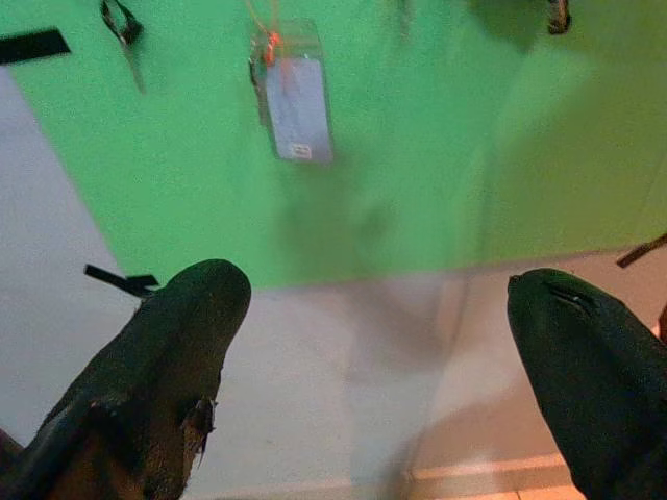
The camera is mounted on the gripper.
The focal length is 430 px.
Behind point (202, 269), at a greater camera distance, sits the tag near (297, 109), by 22 cm.
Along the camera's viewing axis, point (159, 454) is 6 cm out.
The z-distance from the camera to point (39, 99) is 31 cm.
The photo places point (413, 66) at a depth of 31 cm.
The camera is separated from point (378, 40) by 30 cm.
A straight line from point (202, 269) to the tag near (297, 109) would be 25 cm long.
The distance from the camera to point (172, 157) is 34 cm.
